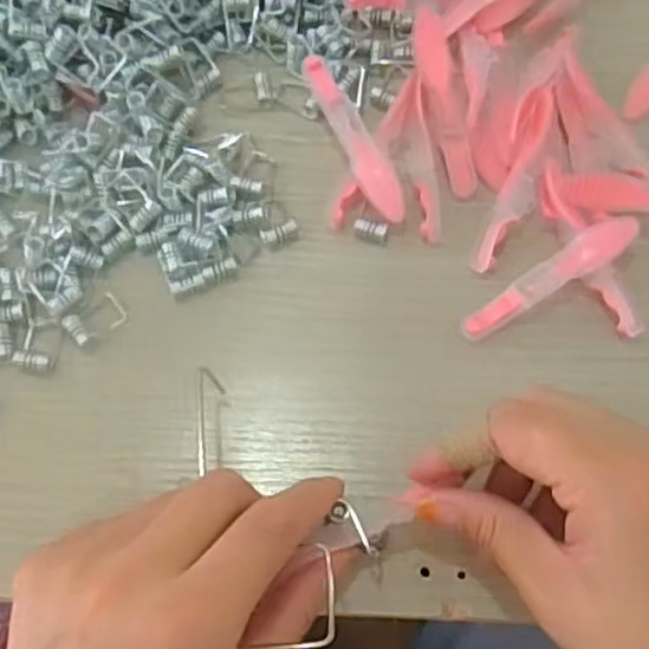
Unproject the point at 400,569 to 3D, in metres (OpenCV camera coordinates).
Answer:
(0.028, 0.090, 0.283)

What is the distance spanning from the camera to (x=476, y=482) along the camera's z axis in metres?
0.278

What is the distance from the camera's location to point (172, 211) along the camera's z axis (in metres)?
0.337

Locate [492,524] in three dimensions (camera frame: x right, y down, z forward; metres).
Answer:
(0.054, 0.064, 0.247)

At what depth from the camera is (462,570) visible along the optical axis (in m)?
0.282

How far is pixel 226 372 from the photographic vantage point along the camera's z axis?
0.315 m

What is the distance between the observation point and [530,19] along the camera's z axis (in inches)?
14.71

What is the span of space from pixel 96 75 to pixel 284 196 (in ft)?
0.311

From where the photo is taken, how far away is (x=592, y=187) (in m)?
0.328

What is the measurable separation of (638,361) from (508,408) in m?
0.096

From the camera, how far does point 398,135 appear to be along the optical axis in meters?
0.346

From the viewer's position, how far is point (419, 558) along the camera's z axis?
0.934 ft

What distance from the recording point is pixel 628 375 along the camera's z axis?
11.97 inches

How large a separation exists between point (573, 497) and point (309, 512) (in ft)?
0.267

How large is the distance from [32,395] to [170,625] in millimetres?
132

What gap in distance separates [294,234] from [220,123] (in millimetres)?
64

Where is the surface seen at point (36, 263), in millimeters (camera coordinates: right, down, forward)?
(-114, -22, 325)

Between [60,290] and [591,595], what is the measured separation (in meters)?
0.225
